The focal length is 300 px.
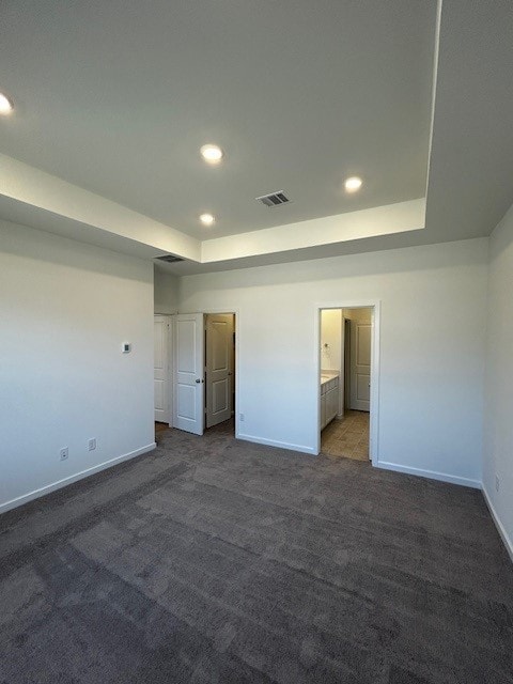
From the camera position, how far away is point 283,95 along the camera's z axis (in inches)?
70.3

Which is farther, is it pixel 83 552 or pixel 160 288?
pixel 160 288

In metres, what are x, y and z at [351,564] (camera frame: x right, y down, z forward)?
(0.71, 1.67, 2.24)

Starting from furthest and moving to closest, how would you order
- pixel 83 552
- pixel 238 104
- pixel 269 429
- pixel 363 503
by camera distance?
pixel 269 429, pixel 363 503, pixel 83 552, pixel 238 104

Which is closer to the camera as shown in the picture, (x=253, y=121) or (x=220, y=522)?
(x=253, y=121)

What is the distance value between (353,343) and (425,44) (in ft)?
20.4

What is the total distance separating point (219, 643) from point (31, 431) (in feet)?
8.89

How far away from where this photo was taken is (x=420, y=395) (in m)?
3.68

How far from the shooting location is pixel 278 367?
4.63 metres

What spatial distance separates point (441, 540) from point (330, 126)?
3349 millimetres

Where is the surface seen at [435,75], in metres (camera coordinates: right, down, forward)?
(0.79, -1.17, 1.32)

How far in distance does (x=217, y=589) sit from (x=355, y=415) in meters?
5.20

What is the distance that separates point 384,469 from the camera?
12.6ft

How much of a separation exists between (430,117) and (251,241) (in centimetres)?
249

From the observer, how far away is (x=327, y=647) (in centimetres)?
163

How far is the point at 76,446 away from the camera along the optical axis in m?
3.54

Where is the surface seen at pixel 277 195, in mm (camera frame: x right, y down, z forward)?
(210, -1480, 3010)

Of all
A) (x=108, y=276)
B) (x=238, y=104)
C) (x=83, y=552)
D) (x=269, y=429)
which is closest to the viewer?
(x=238, y=104)

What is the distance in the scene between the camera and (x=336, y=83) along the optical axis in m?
1.70

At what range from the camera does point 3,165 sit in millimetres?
2389

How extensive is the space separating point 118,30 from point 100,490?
381 cm

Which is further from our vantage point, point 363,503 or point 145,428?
point 145,428

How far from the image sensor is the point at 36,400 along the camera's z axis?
10.4 feet
